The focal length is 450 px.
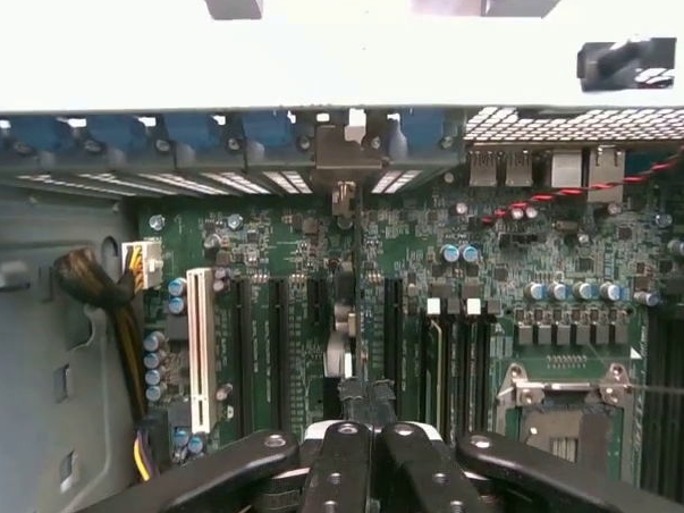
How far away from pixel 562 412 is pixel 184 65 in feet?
0.82

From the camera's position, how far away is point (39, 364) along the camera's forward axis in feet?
0.56

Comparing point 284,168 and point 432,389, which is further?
point 432,389

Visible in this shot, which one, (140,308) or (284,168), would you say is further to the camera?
(140,308)

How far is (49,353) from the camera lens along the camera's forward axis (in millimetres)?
176

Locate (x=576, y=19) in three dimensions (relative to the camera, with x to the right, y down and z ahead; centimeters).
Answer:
(4.6, -4.6, 8.7)

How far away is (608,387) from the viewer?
0.785 ft

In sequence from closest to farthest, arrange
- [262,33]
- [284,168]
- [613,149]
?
[262,33]
[284,168]
[613,149]

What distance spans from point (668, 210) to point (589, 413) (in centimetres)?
11.8

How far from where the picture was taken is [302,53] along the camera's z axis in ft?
0.28

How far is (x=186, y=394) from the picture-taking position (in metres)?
0.24

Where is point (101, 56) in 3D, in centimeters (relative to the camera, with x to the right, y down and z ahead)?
(-4.7, -3.9, 8.7)

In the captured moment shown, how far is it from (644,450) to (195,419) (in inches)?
9.70

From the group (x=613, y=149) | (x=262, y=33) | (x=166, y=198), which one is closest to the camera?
(x=262, y=33)

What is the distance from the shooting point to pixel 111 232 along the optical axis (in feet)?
0.74

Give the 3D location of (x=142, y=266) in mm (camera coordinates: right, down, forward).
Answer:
(-97, 5, 216)

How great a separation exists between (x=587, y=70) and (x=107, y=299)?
178 mm

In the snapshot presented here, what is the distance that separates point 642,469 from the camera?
0.24 metres

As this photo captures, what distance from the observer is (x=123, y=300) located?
186mm

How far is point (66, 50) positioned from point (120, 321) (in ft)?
0.53

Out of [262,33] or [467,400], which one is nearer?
[262,33]

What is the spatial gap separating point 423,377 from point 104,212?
18.4cm

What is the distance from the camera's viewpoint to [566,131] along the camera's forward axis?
0.595 ft
